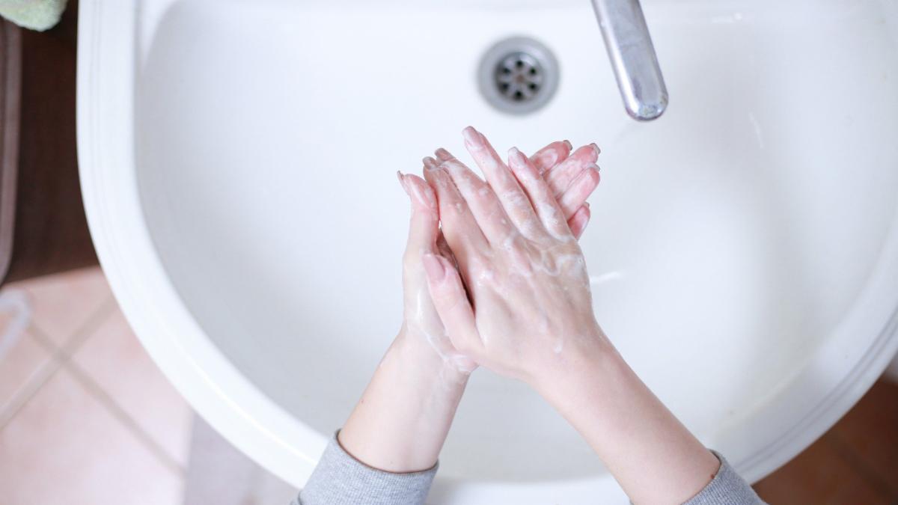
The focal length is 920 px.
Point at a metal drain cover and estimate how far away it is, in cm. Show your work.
Position in the image: (518, 75)
Edges: (477, 81), (557, 69)
Apparent size = √((557 - 477)² + (81 - 69)²) = 81 px
Physical size ≈ 6.7 cm
Distance from the camera = focal length · physical size / apparent size = 920 · 6.7 / 81 = 76.1 cm
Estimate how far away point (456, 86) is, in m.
0.763
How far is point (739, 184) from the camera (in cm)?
71.2
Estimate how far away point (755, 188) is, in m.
0.704
